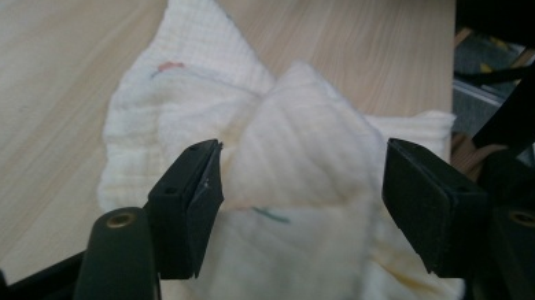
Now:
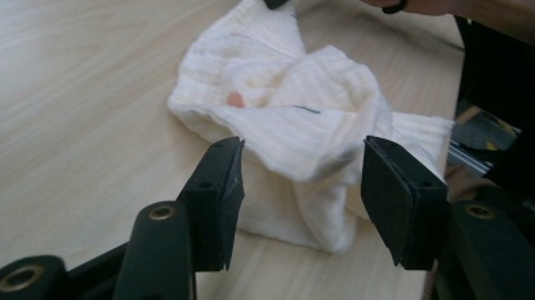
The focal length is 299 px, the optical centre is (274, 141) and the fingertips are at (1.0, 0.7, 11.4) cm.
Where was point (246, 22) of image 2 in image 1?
[174, 45]
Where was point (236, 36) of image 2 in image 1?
[166, 69]
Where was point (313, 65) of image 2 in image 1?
[282, 101]
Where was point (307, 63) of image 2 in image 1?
[274, 99]
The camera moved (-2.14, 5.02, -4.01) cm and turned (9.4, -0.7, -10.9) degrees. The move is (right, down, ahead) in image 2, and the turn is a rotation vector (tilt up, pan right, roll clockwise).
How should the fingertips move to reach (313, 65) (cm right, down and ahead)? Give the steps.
In image 1: (282, 101)
Lens distortion: small
Corrected for the turn = (282, 101) rotated by (-9.4, 0.7, 10.9) degrees = (288, 153)
Parallax in y = 153 - 65 = 88 px
Pixels from centre = 153 - 141 = 12 px
Depth = (focal length * move down - pixels from centre * move ahead) / parallax = (299 * 5.02 - 12 * (-4.01)) / 88 = (1500.98 - (-48.12)) / 88 = 1549.1 / 88 = 17.6 cm
Right of the camera = (x - centre x) * depth / focal length = (313 - 274) * 17.6 / 299 = 2.3 cm
Down from the camera = (y - centre y) * depth / focal length = (65 - 141) * 17.6 / 299 = -4.5 cm
From the fingertips = (right, down, depth) - fingertips = (2.3, -4.5, 17.6) - (1.0, 0.7, 11.4) = (1.3, -5.2, 6.2) cm
Is that point where the fingertips would close? no
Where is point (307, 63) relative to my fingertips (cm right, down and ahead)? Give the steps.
In image 1: (274, 99)
Lens distortion: small
Corrected for the turn = (274, 99) rotated by (-9.4, 0.7, 10.9) degrees = (281, 149)
Parallax in y = 149 - 63 = 86 px
Pixels from centre = 149 - 141 = 8 px
Depth = (focal length * move down - pixels from centre * move ahead) / parallax = (299 * 5.02 - 8 * (-4.01)) / 86 = (1500.98 - (-32.08)) / 86 = 1533.06 / 86 = 17.8 cm
Right of the camera = (x - centre x) * depth / focal length = (307 - 274) * 17.8 / 299 = 2.0 cm
Down from the camera = (y - centre y) * depth / focal length = (63 - 141) * 17.8 / 299 = -4.6 cm
From the fingertips = (right, down, depth) - fingertips = (2.0, -4.6, 17.8) - (1.0, 0.7, 11.4) = (1.0, -5.3, 6.4) cm
Is that point where the fingertips would close? no
